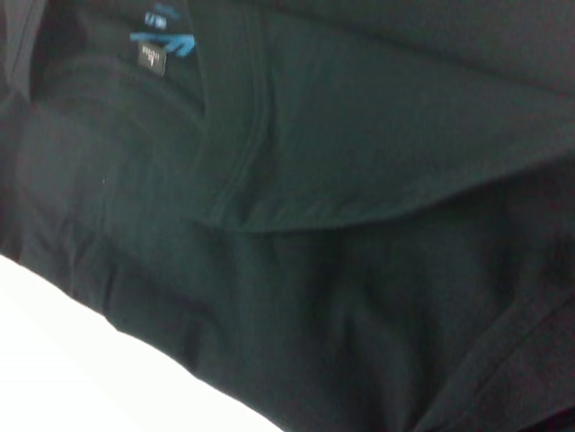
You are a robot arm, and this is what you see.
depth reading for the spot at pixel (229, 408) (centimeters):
24.7
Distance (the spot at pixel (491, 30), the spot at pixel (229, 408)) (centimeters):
19.2
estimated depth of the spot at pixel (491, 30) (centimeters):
20.6
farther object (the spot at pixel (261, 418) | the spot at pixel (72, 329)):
spot at pixel (72, 329)
